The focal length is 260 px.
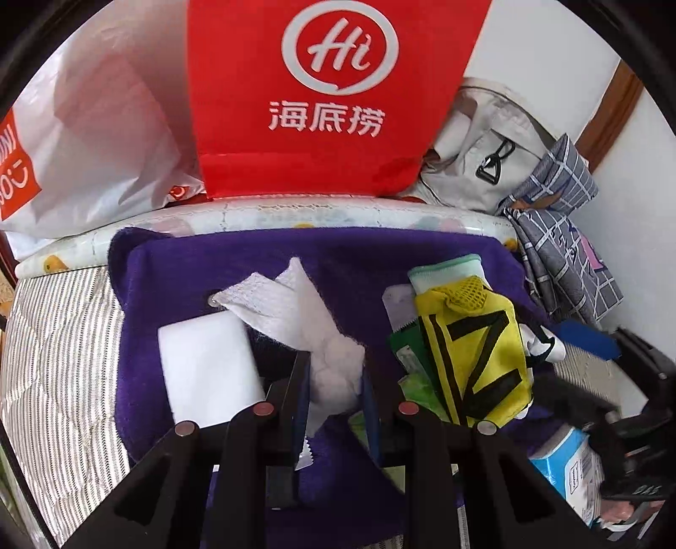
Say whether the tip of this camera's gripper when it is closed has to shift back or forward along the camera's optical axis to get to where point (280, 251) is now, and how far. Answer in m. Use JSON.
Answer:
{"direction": "forward", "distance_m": 0.052}

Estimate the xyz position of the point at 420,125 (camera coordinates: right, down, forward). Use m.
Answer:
(0.079, -0.155, 0.194)

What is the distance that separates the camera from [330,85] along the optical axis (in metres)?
0.150

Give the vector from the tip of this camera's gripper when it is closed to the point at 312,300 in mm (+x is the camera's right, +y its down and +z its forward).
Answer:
(-11, -31, 1)

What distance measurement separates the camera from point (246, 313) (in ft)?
0.434

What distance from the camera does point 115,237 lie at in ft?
0.415

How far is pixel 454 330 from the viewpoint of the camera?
147 millimetres

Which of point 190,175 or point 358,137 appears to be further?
point 190,175

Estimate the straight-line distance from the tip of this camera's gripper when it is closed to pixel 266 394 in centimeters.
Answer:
4.1

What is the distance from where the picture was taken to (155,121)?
147 millimetres

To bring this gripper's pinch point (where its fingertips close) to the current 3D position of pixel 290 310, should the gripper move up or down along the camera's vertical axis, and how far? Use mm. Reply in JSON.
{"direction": "up", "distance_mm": 26}

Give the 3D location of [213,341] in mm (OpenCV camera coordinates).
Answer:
(-61, 24, 120)

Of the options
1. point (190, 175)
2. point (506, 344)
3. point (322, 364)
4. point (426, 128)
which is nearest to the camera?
point (322, 364)

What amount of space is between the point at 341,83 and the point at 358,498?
0.954ft

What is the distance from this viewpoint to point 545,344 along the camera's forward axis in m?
0.146

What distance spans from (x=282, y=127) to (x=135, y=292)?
6.56 inches

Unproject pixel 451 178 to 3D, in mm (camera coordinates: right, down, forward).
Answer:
(143, -141, 272)

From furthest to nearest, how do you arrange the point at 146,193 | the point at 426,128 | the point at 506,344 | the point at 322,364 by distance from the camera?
the point at 426,128 > the point at 146,193 > the point at 506,344 > the point at 322,364

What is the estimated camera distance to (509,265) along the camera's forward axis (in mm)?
228

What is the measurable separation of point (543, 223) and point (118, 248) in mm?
444

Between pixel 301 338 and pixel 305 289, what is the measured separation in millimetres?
28

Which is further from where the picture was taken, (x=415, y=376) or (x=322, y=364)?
(x=415, y=376)

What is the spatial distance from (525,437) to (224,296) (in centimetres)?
25.2

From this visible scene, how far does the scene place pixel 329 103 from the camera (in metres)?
0.165

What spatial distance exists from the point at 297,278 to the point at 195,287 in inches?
3.27

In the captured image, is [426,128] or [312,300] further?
[426,128]

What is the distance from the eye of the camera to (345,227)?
193mm
